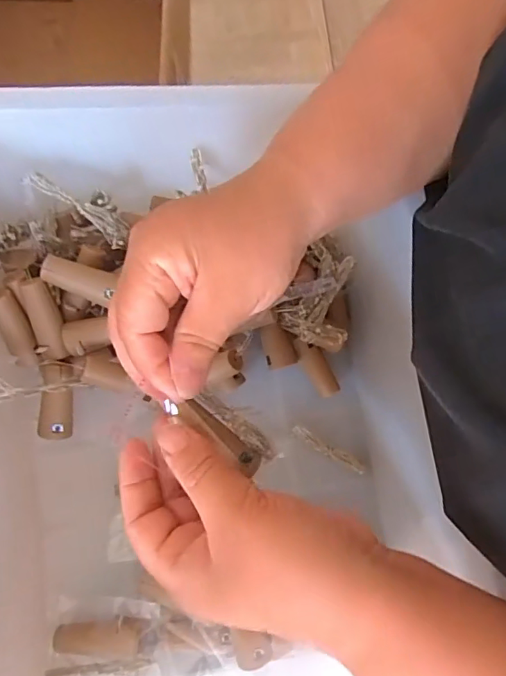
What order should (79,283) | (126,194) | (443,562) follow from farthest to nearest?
1. (126,194)
2. (79,283)
3. (443,562)

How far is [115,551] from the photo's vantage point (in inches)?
11.44

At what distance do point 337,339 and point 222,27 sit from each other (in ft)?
3.063

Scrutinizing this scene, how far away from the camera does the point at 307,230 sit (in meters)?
0.237

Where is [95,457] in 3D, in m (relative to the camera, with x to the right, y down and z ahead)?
(-0.111, 0.087, 0.342)

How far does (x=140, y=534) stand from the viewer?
0.217 m

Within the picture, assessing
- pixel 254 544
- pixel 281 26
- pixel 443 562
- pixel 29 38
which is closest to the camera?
pixel 254 544

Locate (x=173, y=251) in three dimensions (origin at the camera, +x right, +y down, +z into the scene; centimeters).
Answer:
(-3.3, -3.4, 21.6)

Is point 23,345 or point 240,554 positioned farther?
point 23,345

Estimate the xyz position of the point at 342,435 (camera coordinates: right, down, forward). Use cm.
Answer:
(6.6, 7.5, 35.9)

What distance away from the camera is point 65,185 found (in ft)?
1.115

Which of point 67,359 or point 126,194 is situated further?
point 126,194

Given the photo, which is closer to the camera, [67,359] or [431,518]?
[431,518]

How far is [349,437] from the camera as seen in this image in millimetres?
359

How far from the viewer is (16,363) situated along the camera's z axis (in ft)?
1.063

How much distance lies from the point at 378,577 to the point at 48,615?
22.6 cm

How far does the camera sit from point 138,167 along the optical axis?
0.340m

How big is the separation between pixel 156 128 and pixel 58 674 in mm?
337

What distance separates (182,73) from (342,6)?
723 mm

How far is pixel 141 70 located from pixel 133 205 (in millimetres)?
407

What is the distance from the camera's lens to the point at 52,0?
0.649 m

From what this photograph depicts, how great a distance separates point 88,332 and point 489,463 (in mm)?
238

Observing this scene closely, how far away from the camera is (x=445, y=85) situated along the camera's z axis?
0.249 metres
